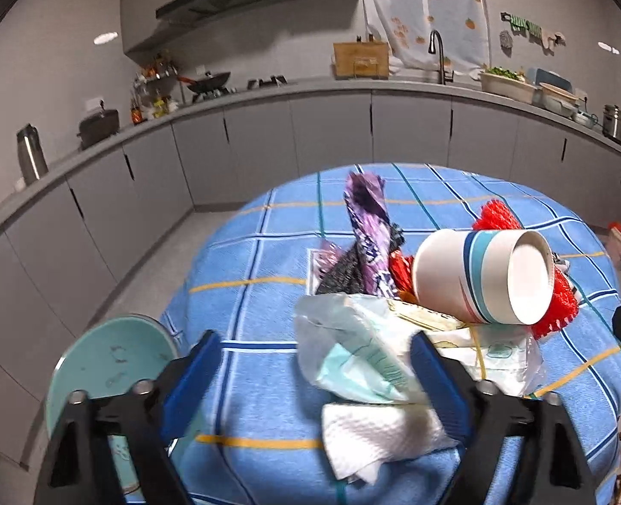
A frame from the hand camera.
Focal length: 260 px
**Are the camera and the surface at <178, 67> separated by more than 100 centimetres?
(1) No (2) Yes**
2

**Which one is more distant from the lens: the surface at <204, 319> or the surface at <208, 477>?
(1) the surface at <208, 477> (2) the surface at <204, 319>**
2

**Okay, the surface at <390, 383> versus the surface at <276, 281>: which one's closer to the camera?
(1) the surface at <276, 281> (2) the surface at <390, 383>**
2

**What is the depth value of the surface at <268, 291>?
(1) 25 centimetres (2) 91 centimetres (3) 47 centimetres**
1

